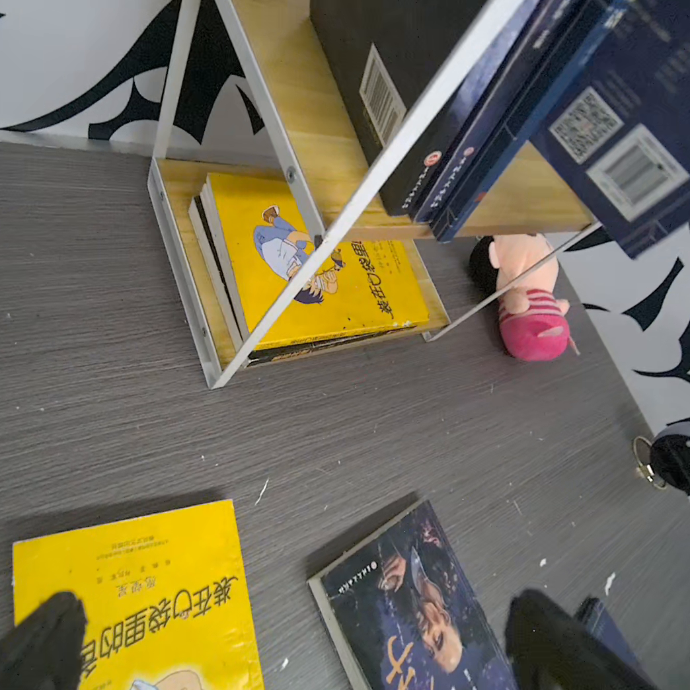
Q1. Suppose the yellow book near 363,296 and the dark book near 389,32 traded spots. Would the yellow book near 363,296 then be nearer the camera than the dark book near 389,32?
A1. yes

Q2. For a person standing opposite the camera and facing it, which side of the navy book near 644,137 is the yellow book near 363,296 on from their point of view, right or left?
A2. right

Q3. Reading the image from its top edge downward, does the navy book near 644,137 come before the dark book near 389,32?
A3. no

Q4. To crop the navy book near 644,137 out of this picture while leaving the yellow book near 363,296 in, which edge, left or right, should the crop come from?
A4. right

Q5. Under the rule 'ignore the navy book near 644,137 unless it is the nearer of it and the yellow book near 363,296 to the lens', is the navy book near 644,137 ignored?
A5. no

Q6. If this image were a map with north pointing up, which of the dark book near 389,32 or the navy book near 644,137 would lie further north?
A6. the dark book

